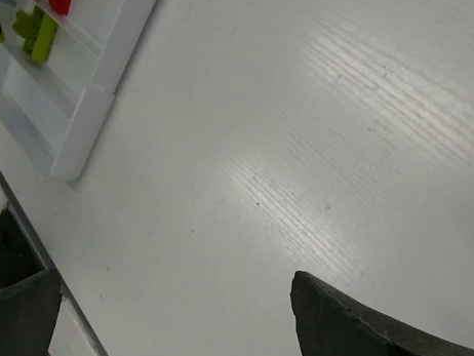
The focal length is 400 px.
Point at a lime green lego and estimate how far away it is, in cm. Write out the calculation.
Location: (38, 29)
Opposite edges: (26, 54), (40, 8)
Apparent size = √((40 − 26)² + (54 − 8)²) = 48 px
Actual size ≈ 6.3 cm
Distance from the camera = focal length × actual size ÷ apparent size = 400 × 6.3 ÷ 48 = 52.5 cm
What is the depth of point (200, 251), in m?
0.40
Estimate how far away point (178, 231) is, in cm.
42.2
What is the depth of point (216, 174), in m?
0.39
